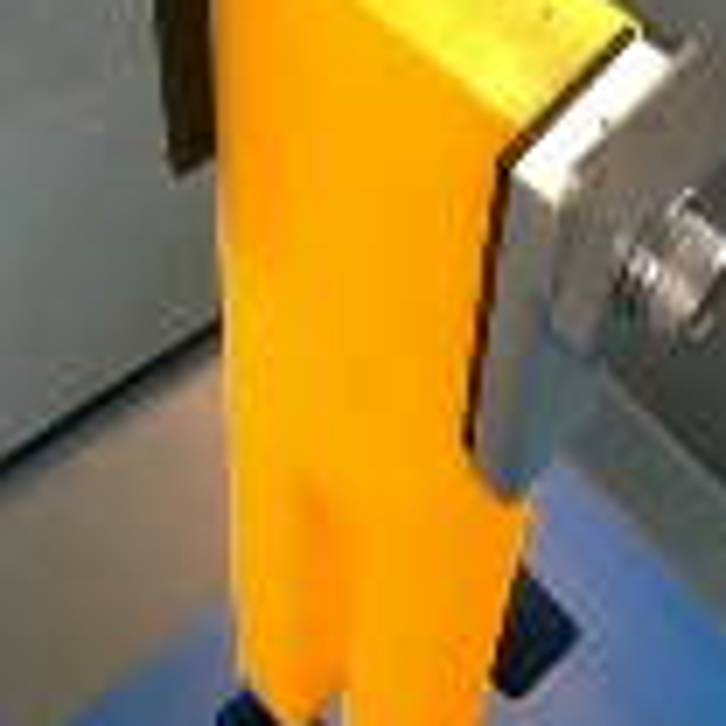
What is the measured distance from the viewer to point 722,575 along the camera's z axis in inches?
14.82

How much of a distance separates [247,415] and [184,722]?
0.111 m

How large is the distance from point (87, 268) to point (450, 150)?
11.52 inches

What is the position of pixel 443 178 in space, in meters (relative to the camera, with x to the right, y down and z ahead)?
(0.009, -0.016, 0.126)

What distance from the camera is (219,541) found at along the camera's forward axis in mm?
369

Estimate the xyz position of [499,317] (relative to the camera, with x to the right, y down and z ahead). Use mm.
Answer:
(15, -4, 122)

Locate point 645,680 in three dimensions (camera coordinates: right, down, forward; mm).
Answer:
(75, 64, 292)

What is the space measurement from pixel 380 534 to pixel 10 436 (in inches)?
9.46

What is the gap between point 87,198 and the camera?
39.8 centimetres

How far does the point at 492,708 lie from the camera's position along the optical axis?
11.13 inches

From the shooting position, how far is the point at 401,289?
141mm

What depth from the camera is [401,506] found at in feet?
0.536

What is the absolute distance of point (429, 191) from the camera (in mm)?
129

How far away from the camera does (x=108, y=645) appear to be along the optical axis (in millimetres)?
343

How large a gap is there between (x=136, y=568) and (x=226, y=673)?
8.7 cm

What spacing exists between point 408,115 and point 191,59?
3.6cm

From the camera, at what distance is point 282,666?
8.79 inches

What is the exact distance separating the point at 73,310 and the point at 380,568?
0.800 feet
